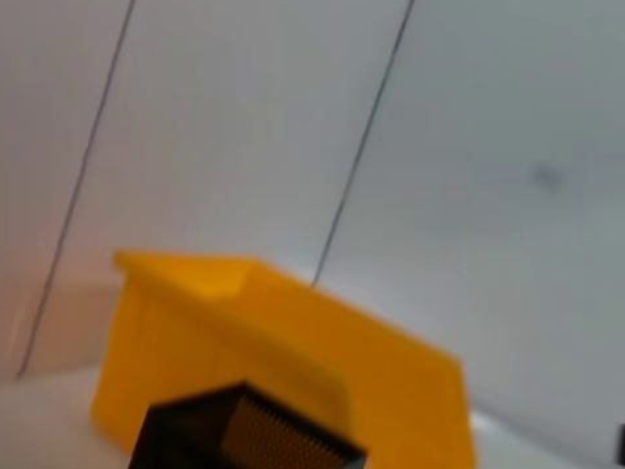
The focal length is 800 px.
The distance separating the trash can at <291, 358> and the point at <123, 376> is roughly 135 millimeters.
The trash can at <291, 358> appears at a camera distance of 421 millimeters.
Of the two, the point at <123, 376> and the point at <334, 435>, the farther is the point at <123, 376>.
